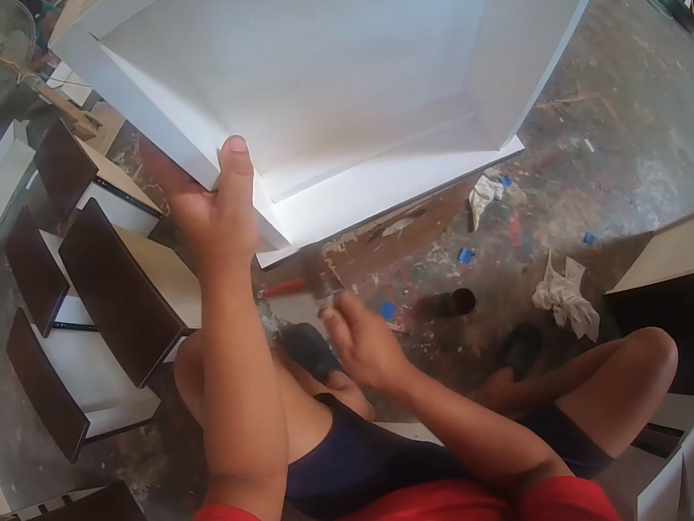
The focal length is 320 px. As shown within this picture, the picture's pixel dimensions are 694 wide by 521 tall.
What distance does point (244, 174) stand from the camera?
0.688 ft

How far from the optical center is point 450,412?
0.34 meters

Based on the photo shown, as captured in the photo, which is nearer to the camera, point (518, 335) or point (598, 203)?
point (518, 335)

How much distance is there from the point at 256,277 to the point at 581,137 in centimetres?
126.9

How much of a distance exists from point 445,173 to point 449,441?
0.35 m

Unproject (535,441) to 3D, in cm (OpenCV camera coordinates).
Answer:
(25.0, 23.4, 32.0)

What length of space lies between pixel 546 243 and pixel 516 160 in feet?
0.93

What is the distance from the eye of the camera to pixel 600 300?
0.80 m

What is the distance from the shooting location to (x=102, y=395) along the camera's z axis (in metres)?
0.65

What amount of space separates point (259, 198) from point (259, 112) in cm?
12.5

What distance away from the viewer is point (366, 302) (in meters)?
0.86

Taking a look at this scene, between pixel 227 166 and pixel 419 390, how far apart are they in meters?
0.32

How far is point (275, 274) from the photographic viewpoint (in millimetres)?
874

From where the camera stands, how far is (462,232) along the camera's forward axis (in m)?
0.88

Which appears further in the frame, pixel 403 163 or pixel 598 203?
pixel 598 203

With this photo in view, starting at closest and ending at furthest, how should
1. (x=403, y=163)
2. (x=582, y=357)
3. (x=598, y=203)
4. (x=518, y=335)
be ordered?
1. (x=403, y=163)
2. (x=582, y=357)
3. (x=518, y=335)
4. (x=598, y=203)

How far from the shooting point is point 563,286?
80.3 centimetres

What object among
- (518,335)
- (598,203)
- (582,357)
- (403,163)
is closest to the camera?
(403,163)

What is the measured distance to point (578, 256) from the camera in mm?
824

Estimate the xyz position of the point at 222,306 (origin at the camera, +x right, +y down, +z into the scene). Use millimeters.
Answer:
(-107, 39, 260)

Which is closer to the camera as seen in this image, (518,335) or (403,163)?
(403,163)

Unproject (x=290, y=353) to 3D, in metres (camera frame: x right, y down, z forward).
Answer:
(-0.158, 0.261, 0.872)

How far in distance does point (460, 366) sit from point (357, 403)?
0.978ft
